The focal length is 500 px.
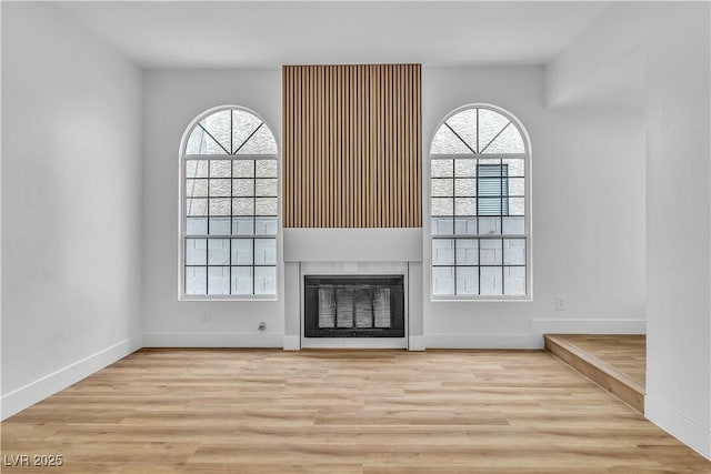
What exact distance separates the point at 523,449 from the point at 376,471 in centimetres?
88

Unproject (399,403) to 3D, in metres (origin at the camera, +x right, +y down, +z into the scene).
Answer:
(0.31, 1.18, 3.57)

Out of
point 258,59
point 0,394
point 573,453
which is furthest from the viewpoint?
point 258,59

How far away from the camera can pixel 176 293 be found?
5367 millimetres

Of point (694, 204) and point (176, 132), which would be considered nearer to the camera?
point (694, 204)

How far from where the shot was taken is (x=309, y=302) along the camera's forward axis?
5.35 meters

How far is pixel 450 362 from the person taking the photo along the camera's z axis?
15.6 ft

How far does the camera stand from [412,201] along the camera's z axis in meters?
5.32

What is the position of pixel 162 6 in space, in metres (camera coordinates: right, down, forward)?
(-1.48, -1.77, 3.86)

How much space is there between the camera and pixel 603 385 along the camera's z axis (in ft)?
12.8

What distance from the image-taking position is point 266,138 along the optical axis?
547cm

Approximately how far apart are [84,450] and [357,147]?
366 cm

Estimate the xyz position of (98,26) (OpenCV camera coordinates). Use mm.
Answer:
(-2166, -1778, 4234)

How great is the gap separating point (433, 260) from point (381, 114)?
5.42ft

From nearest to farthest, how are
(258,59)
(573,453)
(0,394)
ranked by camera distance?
(573,453), (0,394), (258,59)

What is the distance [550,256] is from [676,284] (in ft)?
7.71

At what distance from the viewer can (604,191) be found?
5.27 m

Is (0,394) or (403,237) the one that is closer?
(0,394)

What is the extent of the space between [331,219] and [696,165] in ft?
11.0

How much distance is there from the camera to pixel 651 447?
2811mm

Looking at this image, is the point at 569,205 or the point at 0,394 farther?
the point at 569,205

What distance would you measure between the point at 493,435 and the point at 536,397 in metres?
0.86

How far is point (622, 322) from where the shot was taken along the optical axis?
5238 millimetres
